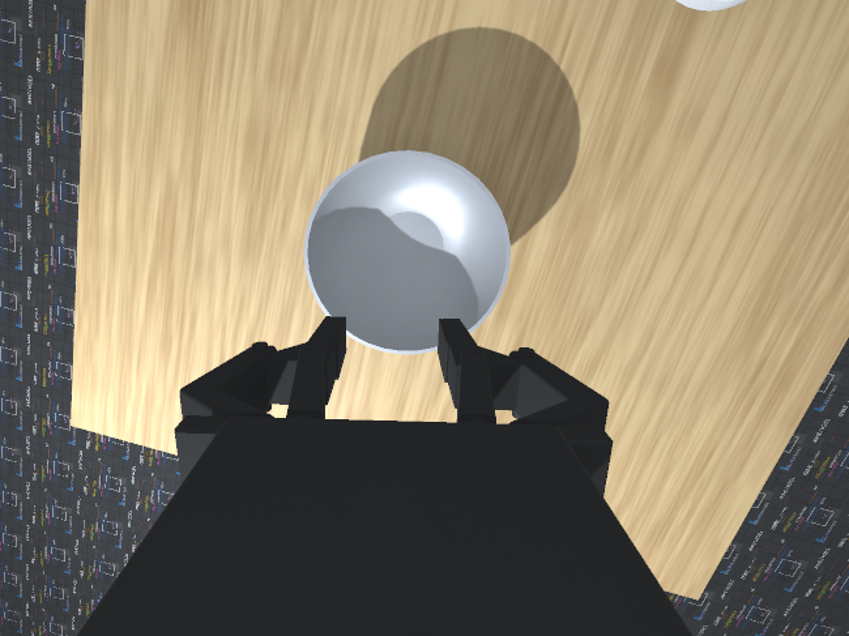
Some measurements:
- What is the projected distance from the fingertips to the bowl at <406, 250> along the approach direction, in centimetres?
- 21 cm
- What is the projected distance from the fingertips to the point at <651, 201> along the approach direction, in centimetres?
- 20 cm
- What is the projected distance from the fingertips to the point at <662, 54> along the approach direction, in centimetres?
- 20 cm
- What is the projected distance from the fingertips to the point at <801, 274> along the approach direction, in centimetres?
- 19 cm
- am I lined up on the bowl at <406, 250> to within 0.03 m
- yes
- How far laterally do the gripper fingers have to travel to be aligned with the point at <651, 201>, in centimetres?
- right 20 cm
